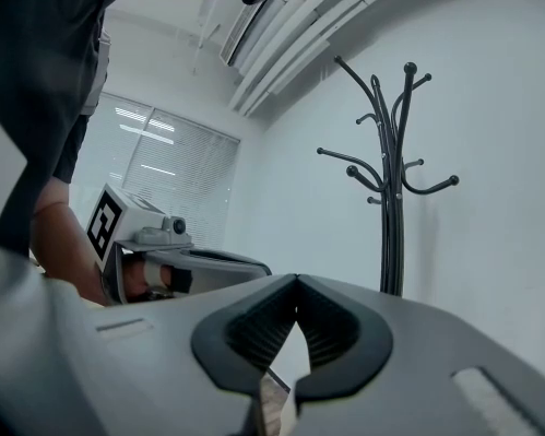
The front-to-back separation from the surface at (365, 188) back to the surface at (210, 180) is 99 centimeters.
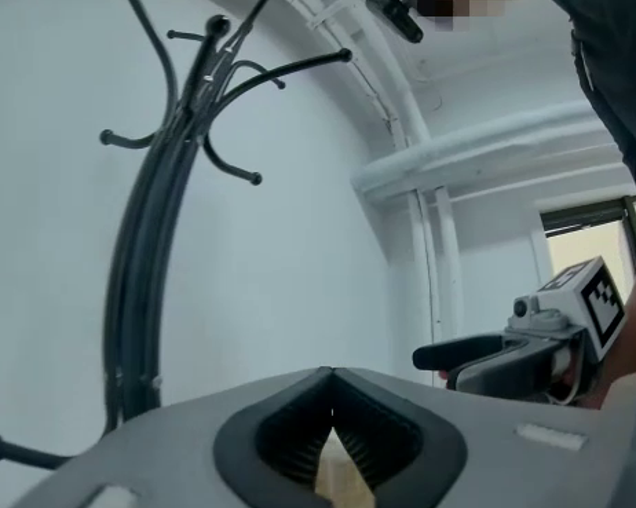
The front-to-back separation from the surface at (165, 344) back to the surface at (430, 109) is 100 centimeters.
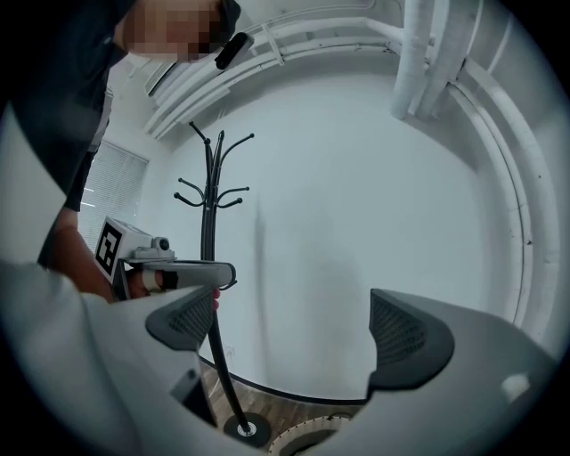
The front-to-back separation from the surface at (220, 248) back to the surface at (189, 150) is 43 centimeters.
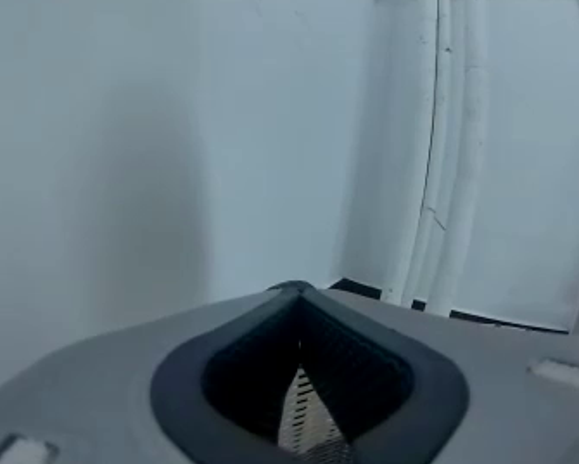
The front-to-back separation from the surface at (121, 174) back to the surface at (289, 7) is 17 centimeters.
